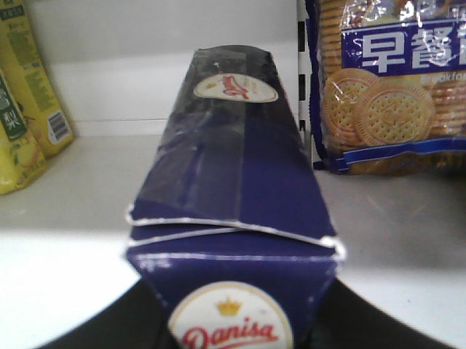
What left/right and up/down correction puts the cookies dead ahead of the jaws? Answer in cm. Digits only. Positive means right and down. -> +0.0, -4.1
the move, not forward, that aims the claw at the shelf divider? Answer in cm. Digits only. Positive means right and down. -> +7.3, -1.3
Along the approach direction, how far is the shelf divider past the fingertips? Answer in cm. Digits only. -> 26.5
